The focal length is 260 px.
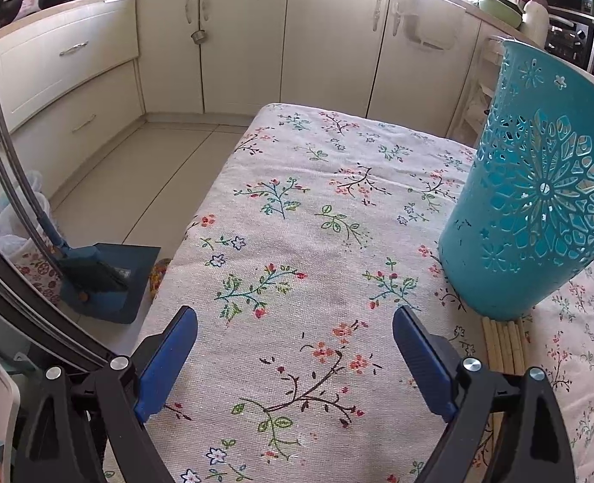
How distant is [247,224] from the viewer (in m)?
0.178

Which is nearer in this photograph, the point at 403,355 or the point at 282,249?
the point at 403,355

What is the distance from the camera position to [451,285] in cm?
16.2

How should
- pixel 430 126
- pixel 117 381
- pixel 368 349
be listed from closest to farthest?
1. pixel 117 381
2. pixel 368 349
3. pixel 430 126

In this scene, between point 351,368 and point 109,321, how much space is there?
2.068ft

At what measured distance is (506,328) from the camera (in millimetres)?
139

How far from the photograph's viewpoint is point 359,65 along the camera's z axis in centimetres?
82.9

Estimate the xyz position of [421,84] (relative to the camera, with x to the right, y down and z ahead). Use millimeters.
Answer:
(496, -614, 820)

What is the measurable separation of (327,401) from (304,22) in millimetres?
1086

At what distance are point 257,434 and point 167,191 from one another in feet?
2.990

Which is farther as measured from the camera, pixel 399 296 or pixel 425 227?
pixel 425 227

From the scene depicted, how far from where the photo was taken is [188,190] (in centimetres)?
85.8

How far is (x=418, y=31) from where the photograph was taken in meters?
0.595

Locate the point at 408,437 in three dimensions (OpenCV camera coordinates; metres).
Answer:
(0.057, 0.099, 0.097)

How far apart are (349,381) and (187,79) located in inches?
50.47

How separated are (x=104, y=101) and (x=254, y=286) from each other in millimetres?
1225

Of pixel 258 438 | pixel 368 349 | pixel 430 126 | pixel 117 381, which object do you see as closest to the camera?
pixel 117 381

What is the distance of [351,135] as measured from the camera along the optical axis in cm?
28.0

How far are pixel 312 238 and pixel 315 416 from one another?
0.111 metres

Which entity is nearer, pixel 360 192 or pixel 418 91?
pixel 360 192

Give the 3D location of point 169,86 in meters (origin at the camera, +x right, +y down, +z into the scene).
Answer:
(-0.611, -0.739, 0.993)

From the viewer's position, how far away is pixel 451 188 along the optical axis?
0.240 metres

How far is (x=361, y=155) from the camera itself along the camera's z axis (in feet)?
0.828
